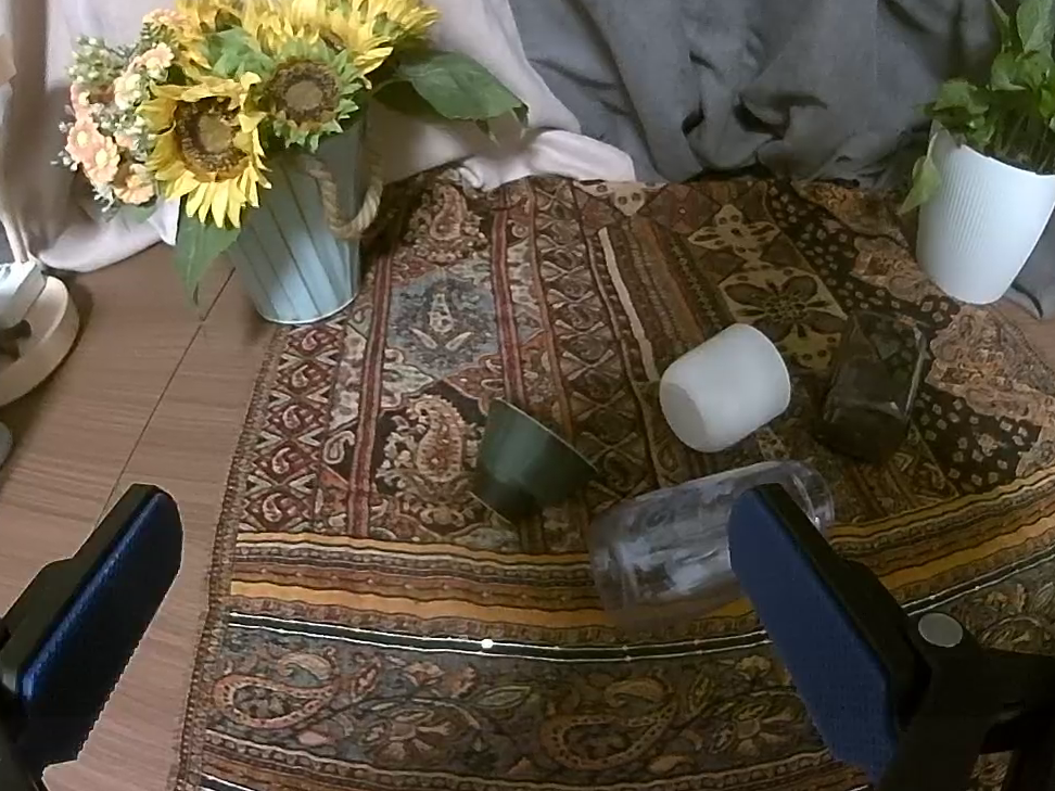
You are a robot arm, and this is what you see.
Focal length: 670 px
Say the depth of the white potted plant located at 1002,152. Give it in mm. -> Approximately 407 millimeters.
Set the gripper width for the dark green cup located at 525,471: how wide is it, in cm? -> I'd put it at 5.6 centimeters.
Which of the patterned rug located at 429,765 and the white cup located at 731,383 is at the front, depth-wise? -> The patterned rug, I think.
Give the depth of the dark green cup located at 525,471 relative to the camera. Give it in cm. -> I'd estimate 35.0 centimeters.
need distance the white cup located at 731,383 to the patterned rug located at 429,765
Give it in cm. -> It's about 27.1 centimeters.
